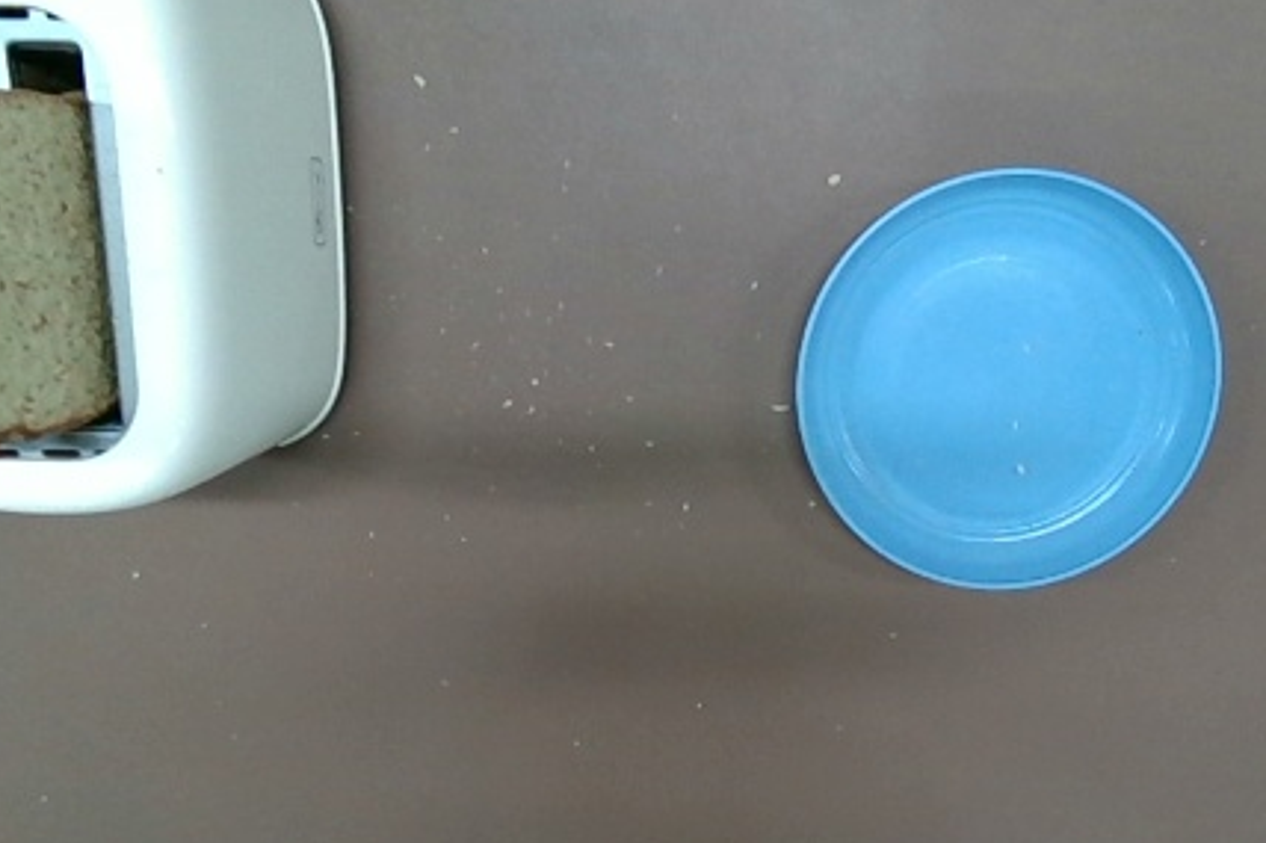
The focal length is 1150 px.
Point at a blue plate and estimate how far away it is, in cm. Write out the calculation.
Position in the image: (1007, 377)
Edge pixels: (855, 533), (1163, 225)
Apparent size = √((1163 − 855)² + (533 − 225)²) = 436 px
Real size ≈ 19.9 cm
Distance = focal length × real size / apparent size = 1150 × 19.9 / 436 = 52.5 cm
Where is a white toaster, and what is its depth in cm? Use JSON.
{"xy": [241, 137], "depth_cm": 41.8}
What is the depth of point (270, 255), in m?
0.448
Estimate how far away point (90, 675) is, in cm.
59.7
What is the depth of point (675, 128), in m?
0.530
